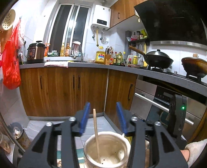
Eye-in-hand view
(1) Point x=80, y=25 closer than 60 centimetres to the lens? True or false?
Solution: false
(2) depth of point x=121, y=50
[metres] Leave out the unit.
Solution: 1.350
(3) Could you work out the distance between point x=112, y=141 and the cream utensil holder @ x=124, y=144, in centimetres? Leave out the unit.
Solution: 3.1
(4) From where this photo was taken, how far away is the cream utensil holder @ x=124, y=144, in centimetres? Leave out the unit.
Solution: 11.9
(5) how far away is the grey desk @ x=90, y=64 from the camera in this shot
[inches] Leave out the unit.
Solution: 34.6
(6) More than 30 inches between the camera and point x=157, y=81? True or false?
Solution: false
